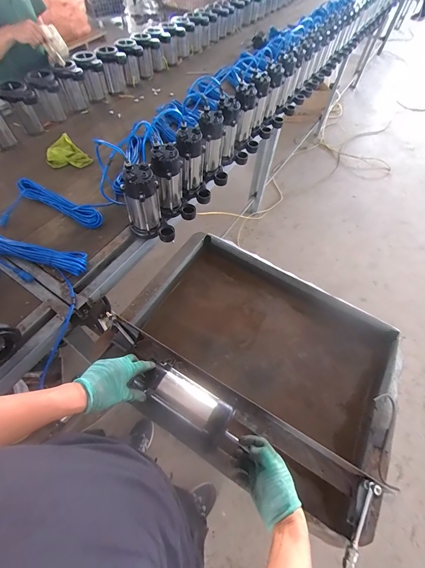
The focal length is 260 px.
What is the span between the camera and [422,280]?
81.20 inches

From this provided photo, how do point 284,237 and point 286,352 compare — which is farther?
point 284,237

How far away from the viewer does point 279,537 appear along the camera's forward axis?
0.421 metres

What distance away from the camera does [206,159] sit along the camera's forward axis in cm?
106.7

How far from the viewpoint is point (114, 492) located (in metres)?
0.336

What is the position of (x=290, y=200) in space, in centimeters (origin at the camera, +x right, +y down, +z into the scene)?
(69.4, -74.5, 236.1)

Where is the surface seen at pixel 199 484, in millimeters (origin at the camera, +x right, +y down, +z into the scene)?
(-57, 900, 1188)

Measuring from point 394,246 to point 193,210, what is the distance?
77.39 inches

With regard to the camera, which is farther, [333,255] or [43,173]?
[333,255]

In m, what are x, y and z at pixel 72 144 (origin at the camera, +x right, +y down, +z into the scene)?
(-0.647, -0.642, 1.222)

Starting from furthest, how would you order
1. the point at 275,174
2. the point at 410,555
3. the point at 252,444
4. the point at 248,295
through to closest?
the point at 275,174 > the point at 410,555 > the point at 248,295 > the point at 252,444

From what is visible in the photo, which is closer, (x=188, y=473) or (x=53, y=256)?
(x=53, y=256)

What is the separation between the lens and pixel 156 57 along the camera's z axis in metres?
1.657

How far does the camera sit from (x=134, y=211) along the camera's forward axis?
880 millimetres

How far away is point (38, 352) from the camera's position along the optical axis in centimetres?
74.4

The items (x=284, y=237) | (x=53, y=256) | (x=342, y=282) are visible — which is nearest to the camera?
(x=53, y=256)

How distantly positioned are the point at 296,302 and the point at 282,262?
1.119 metres

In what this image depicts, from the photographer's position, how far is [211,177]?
3.758 ft

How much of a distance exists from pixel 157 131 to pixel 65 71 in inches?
21.16

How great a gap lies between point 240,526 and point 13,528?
52.21 inches

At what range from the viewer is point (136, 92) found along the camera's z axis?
5.178ft

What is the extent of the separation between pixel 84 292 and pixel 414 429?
1.786 metres

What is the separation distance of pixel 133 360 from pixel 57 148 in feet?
3.646
